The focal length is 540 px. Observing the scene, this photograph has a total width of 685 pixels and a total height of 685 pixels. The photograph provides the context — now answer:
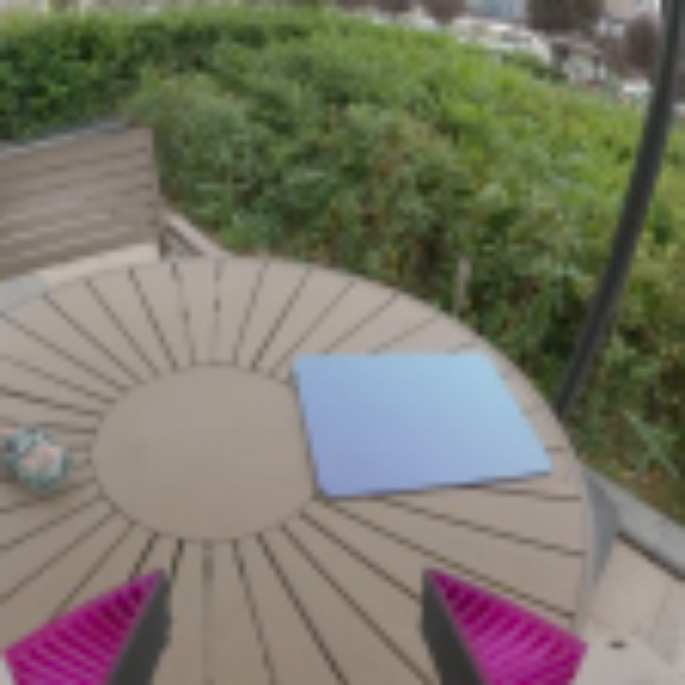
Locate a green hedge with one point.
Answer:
(535, 155)

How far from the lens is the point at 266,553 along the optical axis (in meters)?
0.43

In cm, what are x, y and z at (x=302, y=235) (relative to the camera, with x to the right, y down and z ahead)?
(-17.5, -49.0, 240.4)

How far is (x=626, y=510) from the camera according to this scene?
4.776 ft

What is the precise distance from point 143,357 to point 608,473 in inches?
60.73

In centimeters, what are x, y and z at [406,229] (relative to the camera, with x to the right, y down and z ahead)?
(25.0, -43.6, 201.9)

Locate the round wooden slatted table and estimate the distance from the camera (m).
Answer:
(229, 584), 0.400 m

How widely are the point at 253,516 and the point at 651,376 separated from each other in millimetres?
1462

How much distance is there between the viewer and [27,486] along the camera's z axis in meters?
0.43

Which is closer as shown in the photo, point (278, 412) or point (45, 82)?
point (278, 412)

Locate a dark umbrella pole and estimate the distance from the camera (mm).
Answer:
[651,143], 754 mm

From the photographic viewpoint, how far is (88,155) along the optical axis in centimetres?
110.2

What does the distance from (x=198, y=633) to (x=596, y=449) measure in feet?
5.14

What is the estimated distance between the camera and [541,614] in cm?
40.3

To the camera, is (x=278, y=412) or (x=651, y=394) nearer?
(x=278, y=412)

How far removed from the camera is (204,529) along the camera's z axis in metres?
0.44

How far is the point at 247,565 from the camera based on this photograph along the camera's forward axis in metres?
0.42

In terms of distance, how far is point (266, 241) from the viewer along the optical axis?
8.159ft

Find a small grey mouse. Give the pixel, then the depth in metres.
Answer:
(33, 461), 0.436 metres

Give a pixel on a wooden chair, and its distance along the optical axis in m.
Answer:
[58,211], 1.085 m

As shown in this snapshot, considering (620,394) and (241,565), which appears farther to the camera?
(620,394)

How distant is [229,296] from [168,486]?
346 mm
